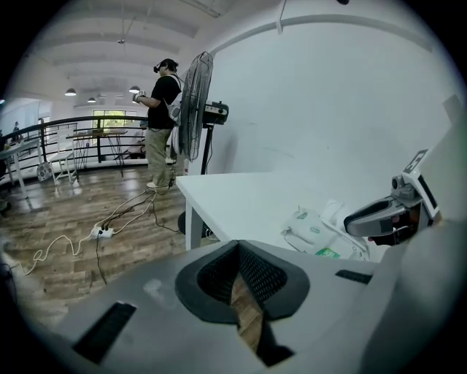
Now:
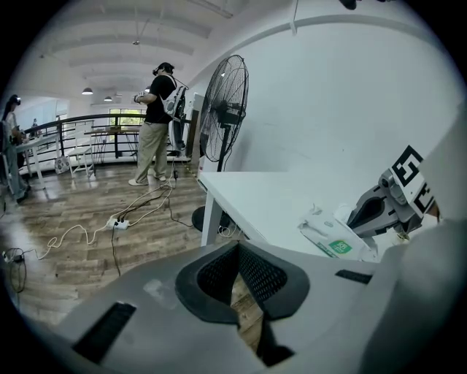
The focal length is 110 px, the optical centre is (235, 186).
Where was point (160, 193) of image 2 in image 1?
[144, 198]
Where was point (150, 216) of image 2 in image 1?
[135, 223]
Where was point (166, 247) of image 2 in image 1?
[152, 255]
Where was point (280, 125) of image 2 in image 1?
[264, 124]
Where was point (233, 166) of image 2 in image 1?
[218, 167]
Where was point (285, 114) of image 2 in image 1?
[269, 113]
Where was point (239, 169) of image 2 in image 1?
[223, 170]
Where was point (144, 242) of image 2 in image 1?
[130, 250]
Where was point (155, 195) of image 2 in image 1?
[139, 200]
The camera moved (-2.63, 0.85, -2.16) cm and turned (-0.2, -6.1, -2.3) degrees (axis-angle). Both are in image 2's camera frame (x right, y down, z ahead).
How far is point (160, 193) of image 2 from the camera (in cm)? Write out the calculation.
In image 1: (144, 198)
Lens distortion: too large to triangulate
Estimated depth ≈ 129.3 cm
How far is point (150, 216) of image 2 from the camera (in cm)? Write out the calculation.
In image 1: (135, 223)
Lens distortion: too large to triangulate
Estimated depth ≈ 93.3 cm
